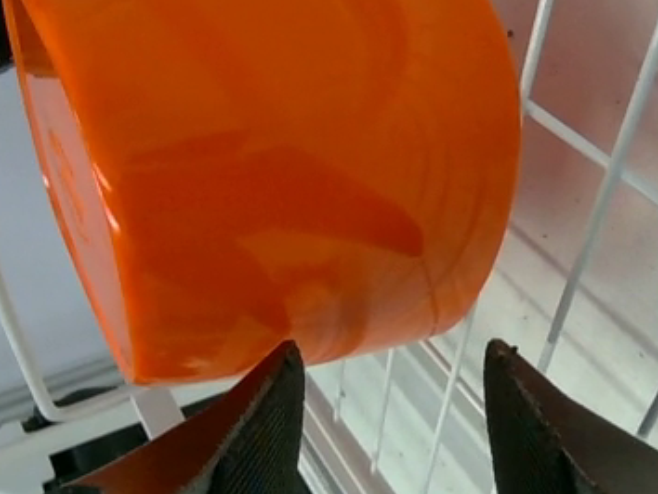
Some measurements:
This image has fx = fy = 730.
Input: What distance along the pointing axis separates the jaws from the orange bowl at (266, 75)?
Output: Approximately 0.021 metres.
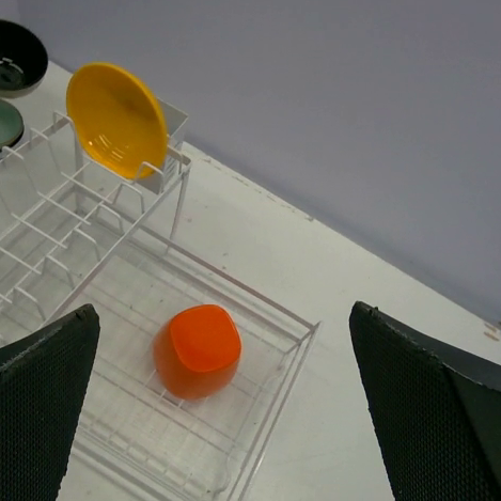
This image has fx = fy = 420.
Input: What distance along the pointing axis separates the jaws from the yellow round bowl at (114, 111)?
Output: Approximately 0.334 metres.
